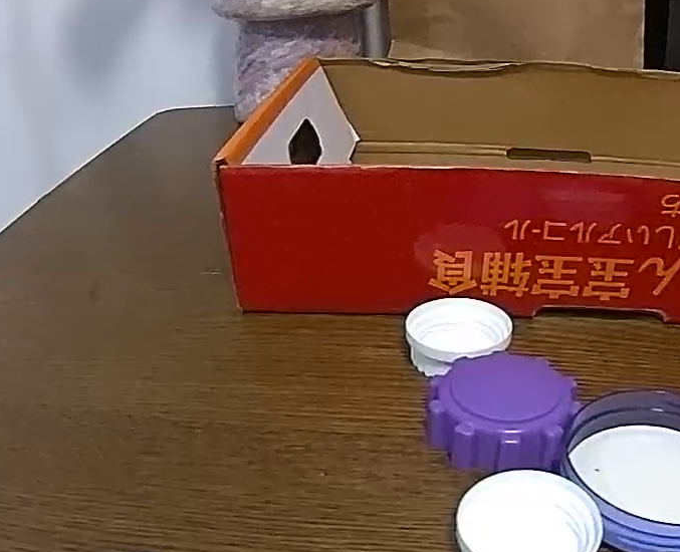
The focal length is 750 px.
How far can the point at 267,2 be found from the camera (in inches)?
20.86

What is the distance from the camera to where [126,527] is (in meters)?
0.226

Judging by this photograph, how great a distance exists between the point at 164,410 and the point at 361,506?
9.3 centimetres

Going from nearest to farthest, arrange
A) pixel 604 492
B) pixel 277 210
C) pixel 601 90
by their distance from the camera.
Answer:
pixel 604 492, pixel 277 210, pixel 601 90

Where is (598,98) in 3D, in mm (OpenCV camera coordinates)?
(174, -126, 487)

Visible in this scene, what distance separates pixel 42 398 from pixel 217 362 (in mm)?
76

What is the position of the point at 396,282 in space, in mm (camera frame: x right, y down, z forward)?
(24, 3, 321)

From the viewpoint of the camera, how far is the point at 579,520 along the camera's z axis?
0.195 metres

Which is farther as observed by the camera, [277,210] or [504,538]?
[277,210]

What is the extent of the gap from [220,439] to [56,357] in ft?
0.340

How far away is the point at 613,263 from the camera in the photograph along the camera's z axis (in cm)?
30.1

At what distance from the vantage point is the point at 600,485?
225mm

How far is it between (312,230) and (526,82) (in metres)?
0.251

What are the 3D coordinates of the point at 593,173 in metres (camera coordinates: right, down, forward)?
(0.098, -0.042, 0.282)

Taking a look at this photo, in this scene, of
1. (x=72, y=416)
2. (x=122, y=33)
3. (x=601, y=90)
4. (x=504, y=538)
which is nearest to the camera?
(x=504, y=538)

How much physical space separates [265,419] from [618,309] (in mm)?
166

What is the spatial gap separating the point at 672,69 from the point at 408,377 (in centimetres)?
36.3

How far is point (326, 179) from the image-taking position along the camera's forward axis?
30.0cm

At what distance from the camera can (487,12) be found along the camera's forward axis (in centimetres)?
56.0

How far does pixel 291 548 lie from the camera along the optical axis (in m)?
0.215

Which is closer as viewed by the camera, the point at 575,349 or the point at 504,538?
the point at 504,538

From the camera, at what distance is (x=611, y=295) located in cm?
30.9

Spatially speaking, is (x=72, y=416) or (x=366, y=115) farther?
(x=366, y=115)
